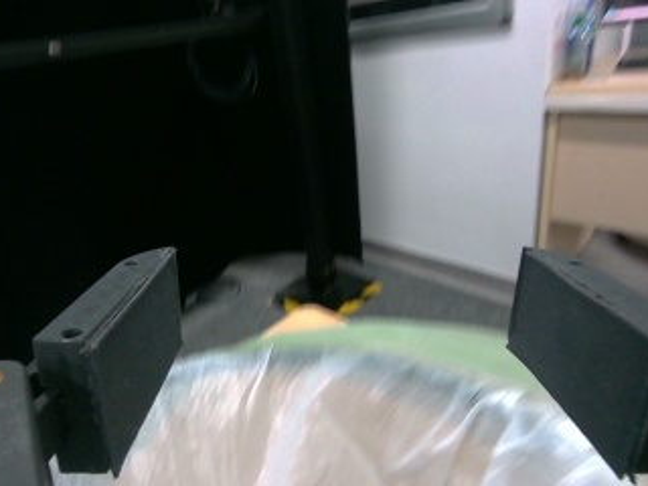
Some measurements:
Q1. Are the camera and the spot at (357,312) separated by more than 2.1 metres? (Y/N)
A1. N.

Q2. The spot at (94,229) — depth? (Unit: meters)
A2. 1.22

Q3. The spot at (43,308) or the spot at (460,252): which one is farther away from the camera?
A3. spot at (460,252)

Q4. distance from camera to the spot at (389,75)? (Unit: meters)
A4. 1.56

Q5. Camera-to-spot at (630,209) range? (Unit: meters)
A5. 1.27

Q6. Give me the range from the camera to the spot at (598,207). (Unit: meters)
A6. 1.32

